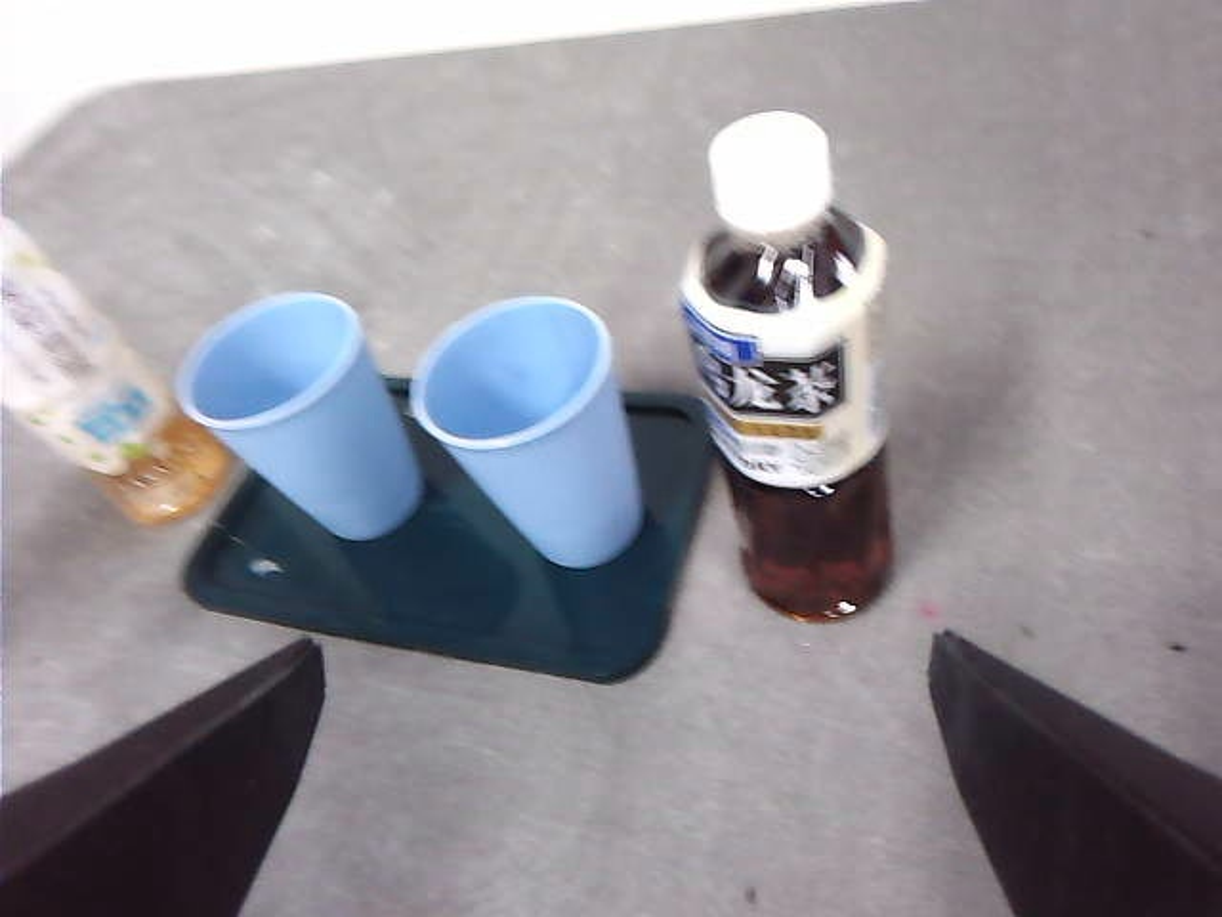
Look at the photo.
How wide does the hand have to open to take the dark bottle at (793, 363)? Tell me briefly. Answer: I'd estimate 0.053 m.
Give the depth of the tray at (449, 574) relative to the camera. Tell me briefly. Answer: The camera is 0.422 m from the tray at (449, 574).
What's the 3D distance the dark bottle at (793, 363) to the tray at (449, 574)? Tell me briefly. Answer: Best guess: 0.237 m.
